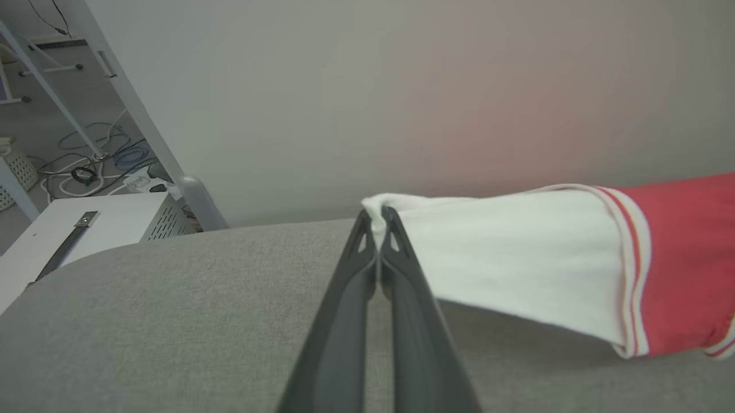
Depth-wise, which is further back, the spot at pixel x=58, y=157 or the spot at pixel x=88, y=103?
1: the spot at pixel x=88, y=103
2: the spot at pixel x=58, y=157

1

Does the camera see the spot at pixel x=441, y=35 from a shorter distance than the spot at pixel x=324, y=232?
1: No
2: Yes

1

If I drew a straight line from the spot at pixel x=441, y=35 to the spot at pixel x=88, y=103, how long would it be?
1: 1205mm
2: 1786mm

2

